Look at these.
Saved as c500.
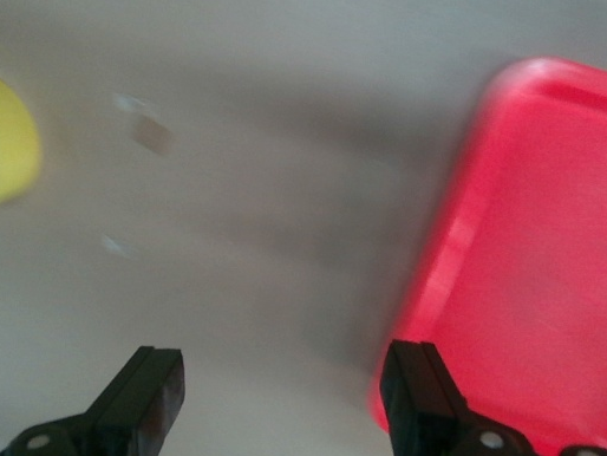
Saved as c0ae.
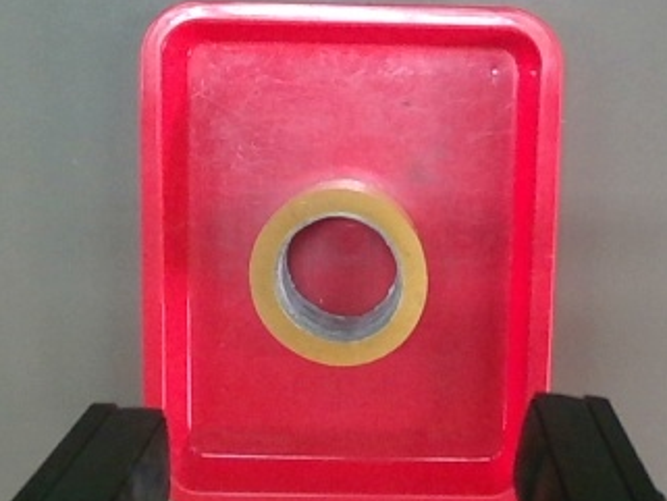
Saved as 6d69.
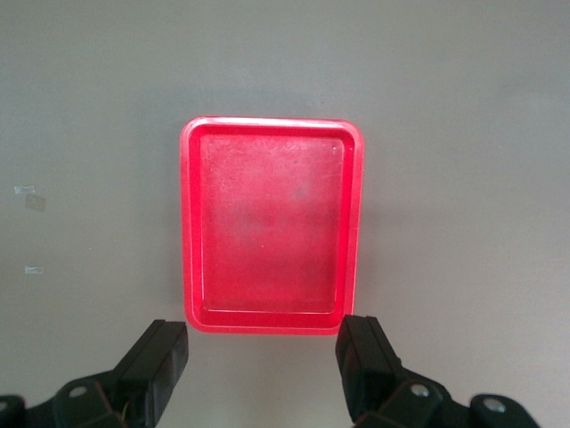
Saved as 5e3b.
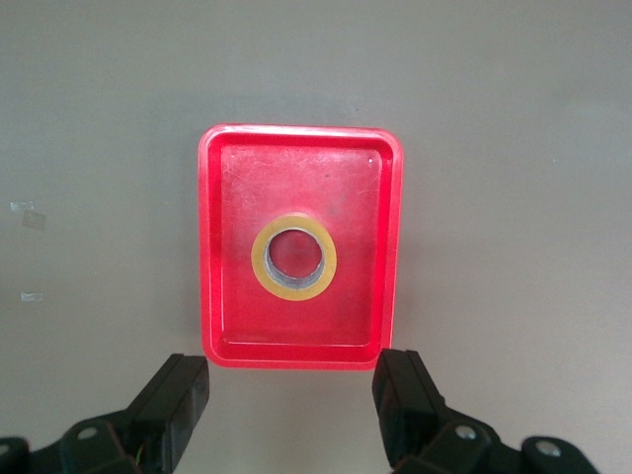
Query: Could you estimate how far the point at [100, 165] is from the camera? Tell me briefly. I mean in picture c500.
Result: It's 38.9 cm away.
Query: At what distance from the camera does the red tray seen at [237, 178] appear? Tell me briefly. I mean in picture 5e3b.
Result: Around 52.2 cm.
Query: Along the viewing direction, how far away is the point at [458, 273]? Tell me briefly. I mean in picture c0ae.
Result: Estimated at 54.6 cm.
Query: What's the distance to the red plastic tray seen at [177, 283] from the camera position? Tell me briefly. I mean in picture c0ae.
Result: 54.9 cm from the camera.
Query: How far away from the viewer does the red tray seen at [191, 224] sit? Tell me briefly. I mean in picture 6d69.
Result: 51.9 cm from the camera.
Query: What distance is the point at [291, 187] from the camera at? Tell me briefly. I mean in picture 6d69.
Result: The point at [291, 187] sits about 53.3 cm away.
